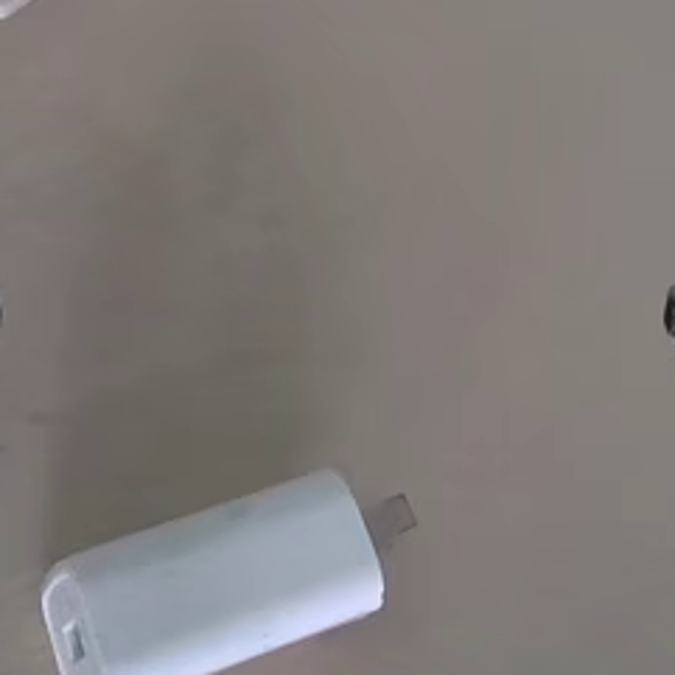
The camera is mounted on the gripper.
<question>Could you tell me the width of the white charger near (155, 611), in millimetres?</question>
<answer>22 millimetres</answer>
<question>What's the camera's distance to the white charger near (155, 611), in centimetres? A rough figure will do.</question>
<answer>16 centimetres</answer>
